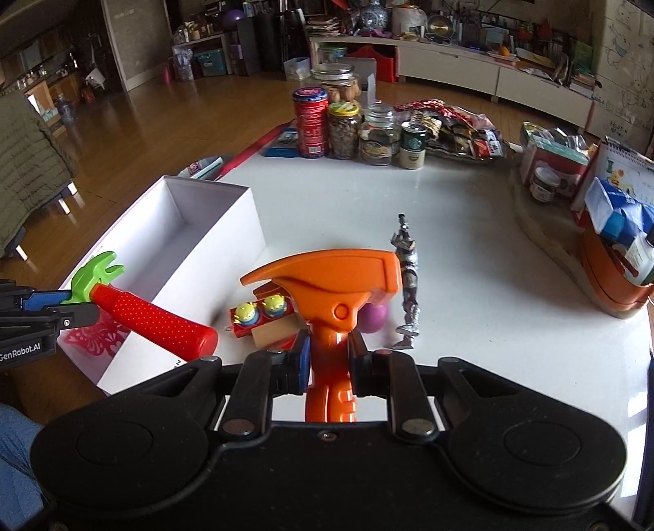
Question: Estimate depth: point (390, 70). Answer in meters. Leave out the unit.
Answer: 1.79

Question: Estimate depth: point (263, 56). Answer in meters. Leave out the unit.
Answer: 2.23

Question: Estimate depth: point (202, 341). Answer in meters. Leave out the unit.
Answer: 0.16

Question: Estimate depth: point (315, 210). Answer in meters. Leave out the unit.
Answer: 0.54

